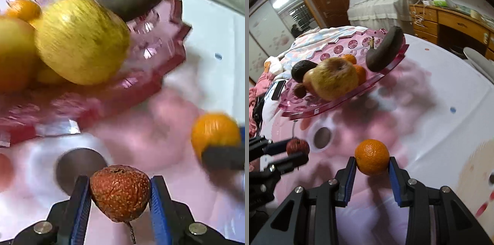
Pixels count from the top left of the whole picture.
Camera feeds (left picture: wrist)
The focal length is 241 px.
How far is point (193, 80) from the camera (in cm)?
24.9
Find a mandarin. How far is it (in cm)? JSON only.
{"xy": [215, 133], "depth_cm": 16.8}
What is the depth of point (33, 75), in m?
0.183
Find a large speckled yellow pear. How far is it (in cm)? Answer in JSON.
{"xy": [82, 43], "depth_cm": 15.0}
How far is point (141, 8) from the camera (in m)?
0.211
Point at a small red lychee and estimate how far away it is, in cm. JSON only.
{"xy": [120, 197], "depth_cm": 10.3}
